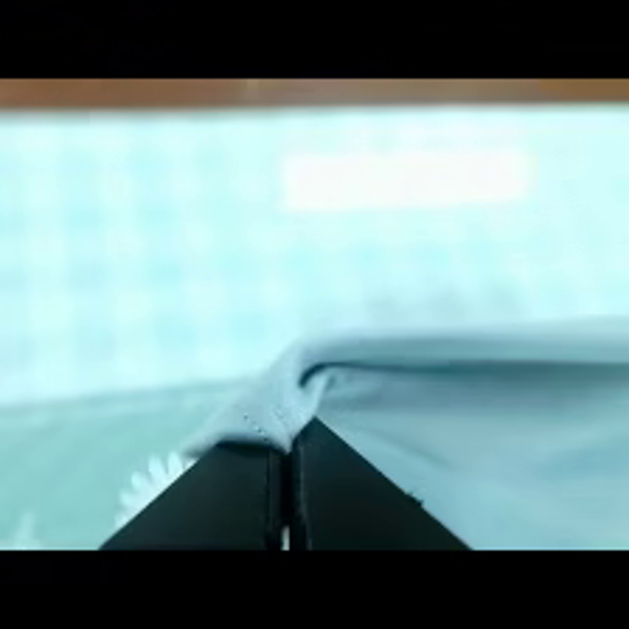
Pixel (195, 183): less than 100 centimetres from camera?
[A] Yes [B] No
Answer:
[A]
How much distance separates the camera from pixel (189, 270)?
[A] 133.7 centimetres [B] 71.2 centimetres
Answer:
[B]
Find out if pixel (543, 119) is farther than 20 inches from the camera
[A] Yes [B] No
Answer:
[A]
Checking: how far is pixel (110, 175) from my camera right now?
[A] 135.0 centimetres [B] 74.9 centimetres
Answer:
[B]
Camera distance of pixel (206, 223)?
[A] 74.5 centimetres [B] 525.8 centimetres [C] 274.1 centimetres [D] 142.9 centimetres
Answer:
[A]
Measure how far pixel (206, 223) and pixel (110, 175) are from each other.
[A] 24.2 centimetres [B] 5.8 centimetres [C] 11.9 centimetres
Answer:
[C]
